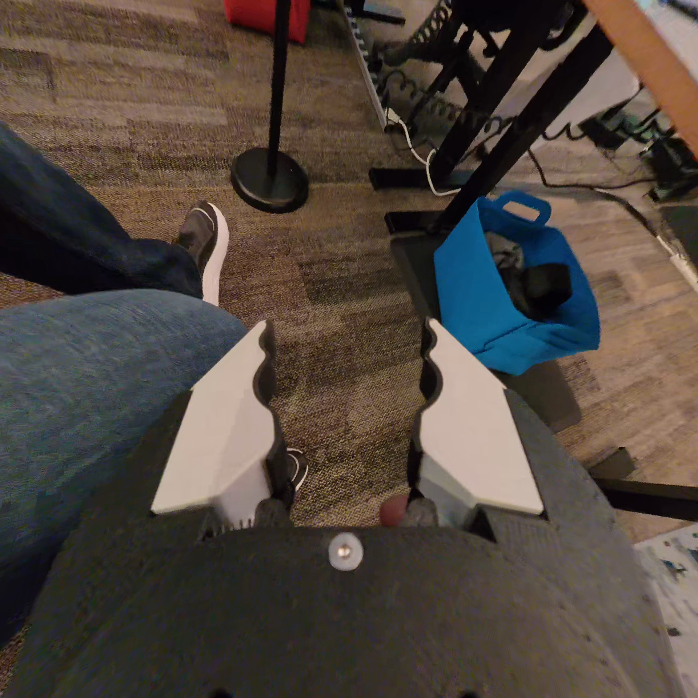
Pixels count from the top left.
From the camera's viewpoint, the closer of the spot at pixel (694,176) and the spot at pixel (85,147) is the spot at pixel (85,147).
Of the spot at pixel (658,179) and the spot at pixel (453,414), the one nearer the lens is the spot at pixel (453,414).
distance from the spot at pixel (694,176) to the spot at pixel (658,179) is roughly 17.0 cm
